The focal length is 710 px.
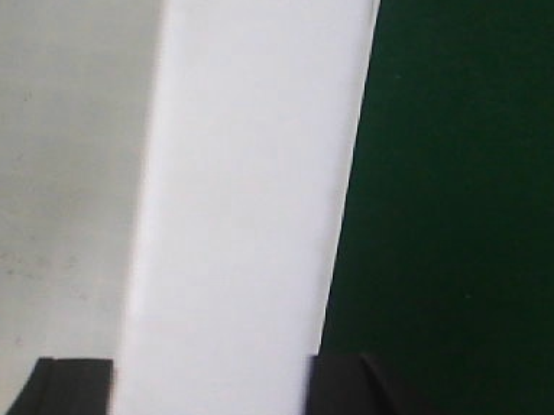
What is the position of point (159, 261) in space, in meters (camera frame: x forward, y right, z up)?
(0.088, -0.015, -0.007)

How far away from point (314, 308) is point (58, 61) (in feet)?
0.811

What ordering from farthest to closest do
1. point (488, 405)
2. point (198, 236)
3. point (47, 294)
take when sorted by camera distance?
point (488, 405) → point (47, 294) → point (198, 236)

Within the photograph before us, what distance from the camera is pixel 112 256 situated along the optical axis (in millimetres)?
299

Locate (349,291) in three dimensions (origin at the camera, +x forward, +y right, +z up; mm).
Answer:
(410, 41, -48)

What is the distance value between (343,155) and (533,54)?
39.8 cm

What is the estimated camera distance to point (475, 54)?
454 millimetres

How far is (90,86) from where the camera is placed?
0.304 m

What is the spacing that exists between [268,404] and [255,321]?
0.035 ft

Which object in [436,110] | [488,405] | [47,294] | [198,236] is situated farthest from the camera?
[436,110]

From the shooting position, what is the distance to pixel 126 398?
0.281 ft

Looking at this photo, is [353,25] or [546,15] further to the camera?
[546,15]

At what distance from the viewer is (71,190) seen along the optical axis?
0.302 m

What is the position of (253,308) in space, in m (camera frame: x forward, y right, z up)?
(0.089, -0.003, -0.013)

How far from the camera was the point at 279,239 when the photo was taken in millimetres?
91

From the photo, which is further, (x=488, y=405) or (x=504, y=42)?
(x=504, y=42)

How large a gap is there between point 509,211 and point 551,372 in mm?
89

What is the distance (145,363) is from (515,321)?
350mm

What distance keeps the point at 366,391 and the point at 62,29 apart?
0.250 meters

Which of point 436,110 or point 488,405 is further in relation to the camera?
point 436,110

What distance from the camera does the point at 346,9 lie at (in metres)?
0.093

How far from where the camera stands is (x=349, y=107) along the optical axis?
9.4 cm

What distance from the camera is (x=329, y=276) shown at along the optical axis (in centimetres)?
9.2
